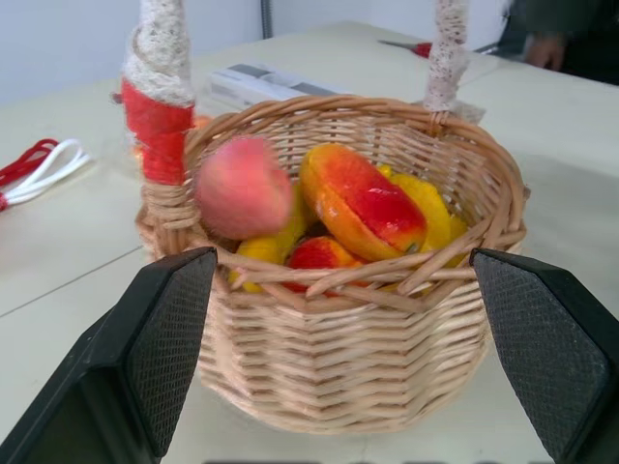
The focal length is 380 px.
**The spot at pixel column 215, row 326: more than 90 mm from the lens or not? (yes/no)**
Yes

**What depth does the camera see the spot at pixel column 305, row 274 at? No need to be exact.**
Looks like 132 mm.

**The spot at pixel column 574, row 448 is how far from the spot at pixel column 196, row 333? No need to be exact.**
It's about 76 mm.

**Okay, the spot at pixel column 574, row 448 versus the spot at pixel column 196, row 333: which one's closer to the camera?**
Looks like the spot at pixel column 574, row 448.

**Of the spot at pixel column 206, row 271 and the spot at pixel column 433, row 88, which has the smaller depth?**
It's the spot at pixel column 206, row 271.

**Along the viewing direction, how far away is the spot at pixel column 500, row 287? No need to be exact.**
90 mm, roughly.

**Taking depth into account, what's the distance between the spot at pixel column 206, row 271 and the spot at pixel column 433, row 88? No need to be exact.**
It comes to 202 mm.

